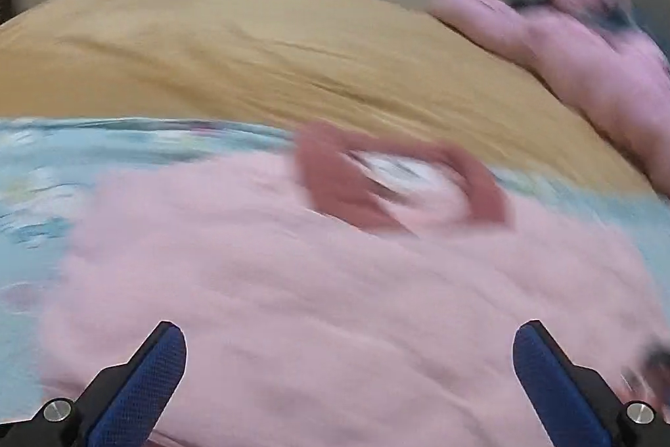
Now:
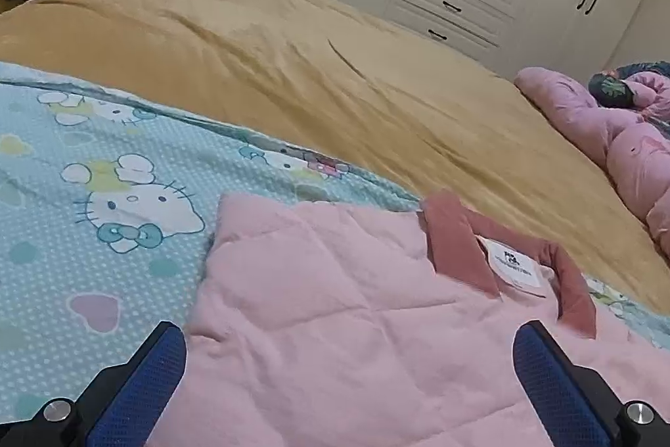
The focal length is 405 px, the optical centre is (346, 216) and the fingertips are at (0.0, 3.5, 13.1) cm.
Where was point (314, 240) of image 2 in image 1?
[173, 194]
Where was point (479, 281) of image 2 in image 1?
[350, 192]
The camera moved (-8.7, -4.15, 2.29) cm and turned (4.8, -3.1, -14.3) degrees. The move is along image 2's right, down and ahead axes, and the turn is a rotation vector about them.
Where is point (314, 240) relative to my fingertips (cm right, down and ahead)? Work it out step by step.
Same point in image 1: (173, 194)
Lens distortion: too large to triangulate
Depth ≈ 25.9 cm
Right of the camera = (x - centre x) * depth / focal length = (314 - 346) * 25.9 / 405 = -2.0 cm
Down from the camera = (y - centre y) * depth / focal length = (240 - 216) * 25.9 / 405 = 1.5 cm
Offset = (right, down, depth) - fingertips = (-2.0, 1.5, 25.9) - (0.0, 3.5, 13.1) = (-2.0, -2.0, 12.8) cm
Between the fingers? no
